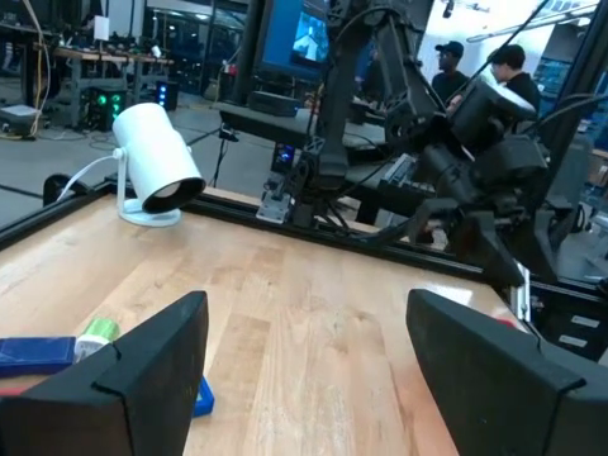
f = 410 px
Is the dark blue block located at <25, 355> inside 20 inches of the manipulator's finger tips? Answer yes or no.
Answer:
Yes
